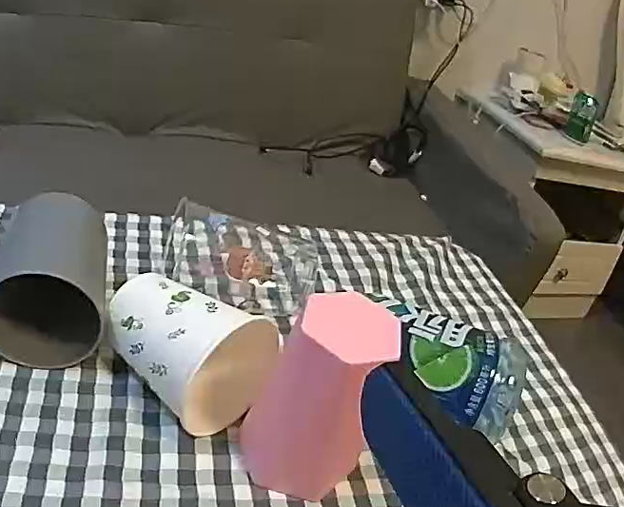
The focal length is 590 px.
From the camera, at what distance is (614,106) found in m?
1.596

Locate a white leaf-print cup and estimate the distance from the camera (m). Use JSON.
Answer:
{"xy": [192, 351], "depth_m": 0.283}

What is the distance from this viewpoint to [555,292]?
148.1 centimetres

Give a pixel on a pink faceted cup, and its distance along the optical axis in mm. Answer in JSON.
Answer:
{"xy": [319, 394], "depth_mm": 261}

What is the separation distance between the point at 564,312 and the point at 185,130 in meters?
1.131

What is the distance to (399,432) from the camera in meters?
0.105

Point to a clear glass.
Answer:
(243, 256)

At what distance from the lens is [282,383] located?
27.3 centimetres

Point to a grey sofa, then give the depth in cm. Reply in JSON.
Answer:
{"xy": [143, 80], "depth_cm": 110.3}

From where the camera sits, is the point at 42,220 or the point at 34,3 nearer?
the point at 42,220

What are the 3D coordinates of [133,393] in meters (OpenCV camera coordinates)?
(-0.100, 0.082, 0.322)

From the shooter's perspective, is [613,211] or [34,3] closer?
[34,3]

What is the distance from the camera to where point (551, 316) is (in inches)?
60.23

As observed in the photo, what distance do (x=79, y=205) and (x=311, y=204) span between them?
710 millimetres

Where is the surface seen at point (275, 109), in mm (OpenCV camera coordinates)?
(-71, -298, 1204)

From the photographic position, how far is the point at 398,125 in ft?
4.288

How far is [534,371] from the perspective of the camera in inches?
17.44

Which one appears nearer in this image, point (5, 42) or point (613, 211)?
point (5, 42)

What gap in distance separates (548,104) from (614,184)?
0.885 ft

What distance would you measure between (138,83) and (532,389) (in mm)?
961

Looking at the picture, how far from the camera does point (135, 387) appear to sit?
32.6 centimetres

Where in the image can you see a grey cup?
[45,284]
